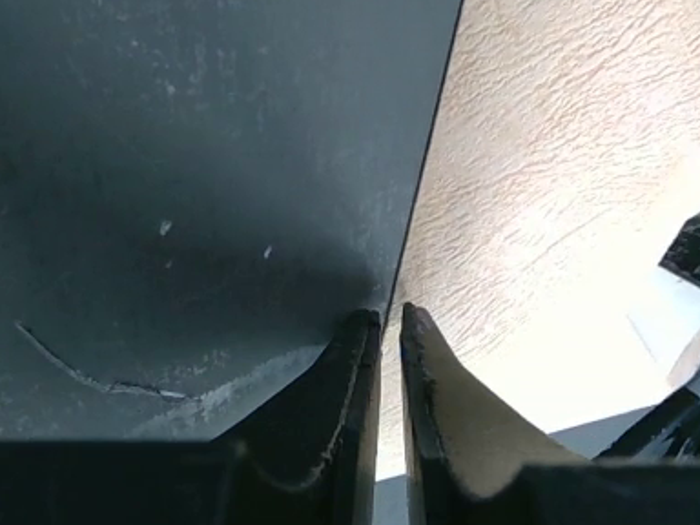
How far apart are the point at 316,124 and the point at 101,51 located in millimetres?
37

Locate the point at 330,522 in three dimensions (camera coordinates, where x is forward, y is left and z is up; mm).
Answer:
(65, 2, -23)

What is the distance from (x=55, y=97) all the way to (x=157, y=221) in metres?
0.025

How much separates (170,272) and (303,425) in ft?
0.124

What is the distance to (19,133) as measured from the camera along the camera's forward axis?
0.084 metres

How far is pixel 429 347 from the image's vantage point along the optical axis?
117mm

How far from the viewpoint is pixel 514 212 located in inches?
6.42

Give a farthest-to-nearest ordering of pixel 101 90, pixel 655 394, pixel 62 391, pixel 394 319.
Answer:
pixel 655 394
pixel 394 319
pixel 62 391
pixel 101 90

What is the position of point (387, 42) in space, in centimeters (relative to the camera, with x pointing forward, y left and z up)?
(11.1, -0.6, 3.5)

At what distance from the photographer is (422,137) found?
13.0 centimetres

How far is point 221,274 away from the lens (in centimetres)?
11.8

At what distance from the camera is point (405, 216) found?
14.0 centimetres

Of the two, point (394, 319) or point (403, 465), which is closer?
point (394, 319)

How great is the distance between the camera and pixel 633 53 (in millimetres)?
157

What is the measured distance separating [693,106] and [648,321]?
100 millimetres

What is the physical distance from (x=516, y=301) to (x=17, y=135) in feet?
0.448

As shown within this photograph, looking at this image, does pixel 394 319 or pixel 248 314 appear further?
pixel 394 319

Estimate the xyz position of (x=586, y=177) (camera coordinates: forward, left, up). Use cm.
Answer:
(17.4, -5.9, 2.1)

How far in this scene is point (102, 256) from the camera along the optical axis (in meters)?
0.101

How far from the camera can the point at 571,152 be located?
16.4cm

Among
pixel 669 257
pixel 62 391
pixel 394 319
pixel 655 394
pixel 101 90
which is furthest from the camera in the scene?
pixel 655 394
